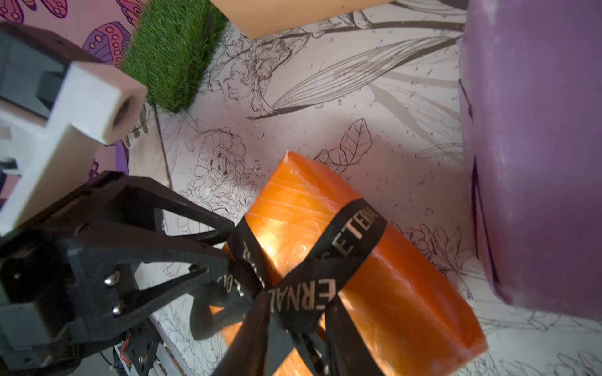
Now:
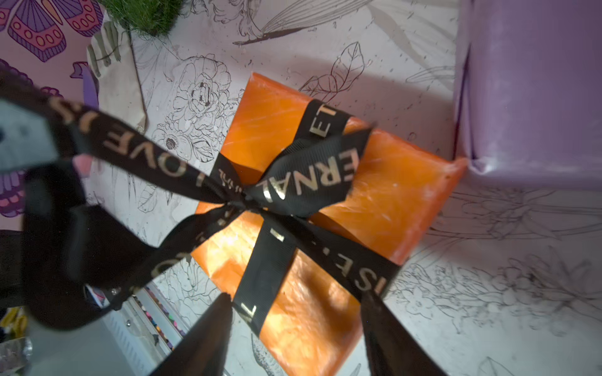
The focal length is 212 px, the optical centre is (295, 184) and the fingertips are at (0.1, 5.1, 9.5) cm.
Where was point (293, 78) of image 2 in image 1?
[304, 151]
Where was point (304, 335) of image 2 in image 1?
out of view
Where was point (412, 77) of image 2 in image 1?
[421, 153]
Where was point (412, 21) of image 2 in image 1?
[414, 99]
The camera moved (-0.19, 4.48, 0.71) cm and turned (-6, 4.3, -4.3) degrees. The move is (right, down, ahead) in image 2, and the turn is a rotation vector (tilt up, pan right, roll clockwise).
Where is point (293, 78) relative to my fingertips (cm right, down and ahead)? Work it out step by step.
Match in image 1: (304, 151)
Lens distortion: small, but non-square pixels can throw off triangulation
Depth by eye ≈ 21.9 cm
Right of the camera ≈ -0.2 cm
Down from the camera ≈ -10.2 cm
Offset = (right, down, depth) - fingertips = (-0.2, -10.2, 21.9) - (0.1, 5.1, 9.5) = (-0.3, -15.3, 12.4) cm
Between the fingers? no
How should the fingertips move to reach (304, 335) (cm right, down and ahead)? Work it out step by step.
Match in image 1: out of view, so can't triangulate
Depth by eye ≈ 11.5 cm
Right of the camera ≈ 0.5 cm
Down from the camera ≈ 7.7 cm
Offset = (right, down, depth) - fingertips = (0.5, 7.7, 11.5) - (0.1, 5.1, 9.5) = (0.4, 2.6, 2.0) cm
Between the fingers? no
